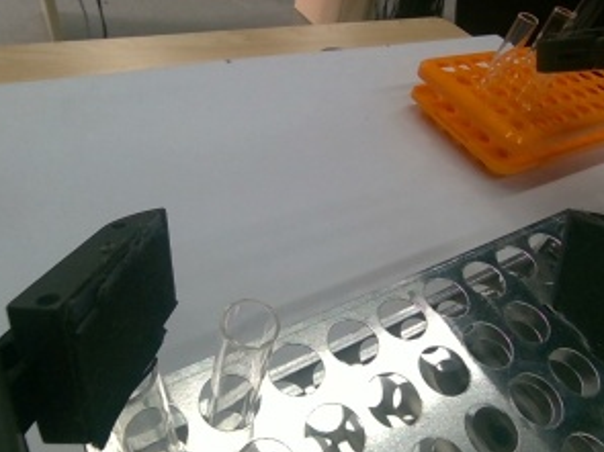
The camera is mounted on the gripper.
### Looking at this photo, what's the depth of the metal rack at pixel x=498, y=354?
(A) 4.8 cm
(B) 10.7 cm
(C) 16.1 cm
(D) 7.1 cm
C

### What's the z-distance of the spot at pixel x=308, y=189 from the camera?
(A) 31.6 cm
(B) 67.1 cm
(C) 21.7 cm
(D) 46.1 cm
A

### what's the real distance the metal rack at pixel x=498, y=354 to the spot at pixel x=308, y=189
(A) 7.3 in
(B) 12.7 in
A

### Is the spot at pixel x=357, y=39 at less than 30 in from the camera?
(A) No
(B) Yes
B

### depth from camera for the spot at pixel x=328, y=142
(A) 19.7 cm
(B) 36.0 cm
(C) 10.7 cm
B

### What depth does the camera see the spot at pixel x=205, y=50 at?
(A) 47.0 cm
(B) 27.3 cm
A

